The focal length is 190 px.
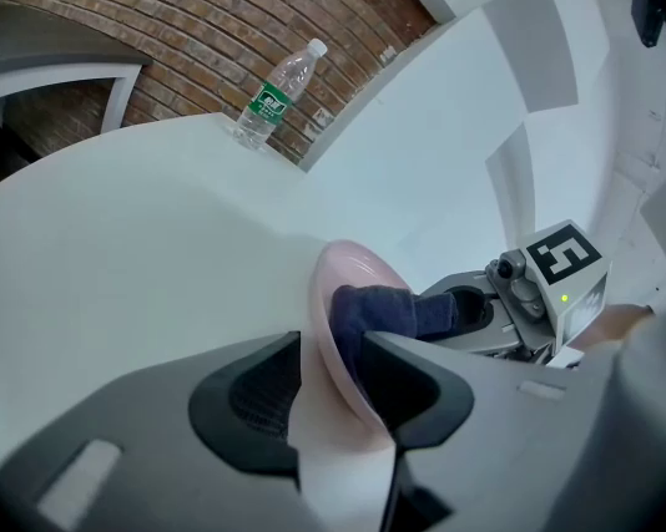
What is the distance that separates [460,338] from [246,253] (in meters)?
0.200

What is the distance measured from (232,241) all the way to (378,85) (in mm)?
547

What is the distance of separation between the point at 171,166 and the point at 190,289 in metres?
0.138

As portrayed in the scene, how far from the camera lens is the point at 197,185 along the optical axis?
0.504 ft

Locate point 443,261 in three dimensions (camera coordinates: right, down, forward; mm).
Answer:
(711, -21, 1120)

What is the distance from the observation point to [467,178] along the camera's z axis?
53.7 cm

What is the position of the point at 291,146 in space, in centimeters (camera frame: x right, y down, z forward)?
(-14.4, -40.9, 56.1)

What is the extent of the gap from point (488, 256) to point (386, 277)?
1.504m

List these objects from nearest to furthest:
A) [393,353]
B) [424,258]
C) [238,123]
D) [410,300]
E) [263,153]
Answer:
1. [393,353]
2. [410,300]
3. [238,123]
4. [263,153]
5. [424,258]

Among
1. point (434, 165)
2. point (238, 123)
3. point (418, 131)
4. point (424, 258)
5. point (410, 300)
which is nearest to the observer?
point (410, 300)

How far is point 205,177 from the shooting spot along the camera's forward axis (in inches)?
6.59

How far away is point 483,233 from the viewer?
1029mm

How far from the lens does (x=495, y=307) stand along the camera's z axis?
14.4 centimetres

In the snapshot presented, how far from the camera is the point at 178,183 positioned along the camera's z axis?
0.135m

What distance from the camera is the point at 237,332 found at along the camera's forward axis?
4.41 inches

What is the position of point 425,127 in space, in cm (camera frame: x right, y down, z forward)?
(26.0, -37.5, 40.7)

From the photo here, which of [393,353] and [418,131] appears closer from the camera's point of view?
[393,353]

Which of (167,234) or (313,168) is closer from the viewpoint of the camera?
(167,234)

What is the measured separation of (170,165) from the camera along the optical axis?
5.34 inches

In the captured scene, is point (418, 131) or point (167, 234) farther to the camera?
point (418, 131)

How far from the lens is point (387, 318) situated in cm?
14.7

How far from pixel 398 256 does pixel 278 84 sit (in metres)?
0.684

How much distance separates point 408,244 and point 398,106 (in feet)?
2.168
